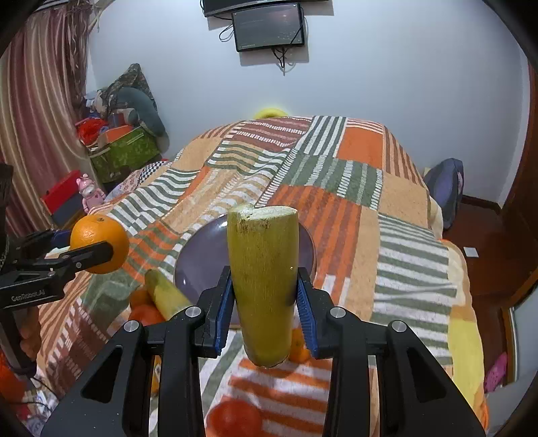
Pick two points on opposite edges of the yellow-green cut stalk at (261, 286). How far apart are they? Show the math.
Actual span ≈ 3.2 cm
Endpoints: (233, 286), (296, 286)
Span in the image = 296 - 233 = 63 px
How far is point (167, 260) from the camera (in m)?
0.293
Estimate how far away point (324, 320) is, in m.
0.074
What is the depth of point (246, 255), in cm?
9.4
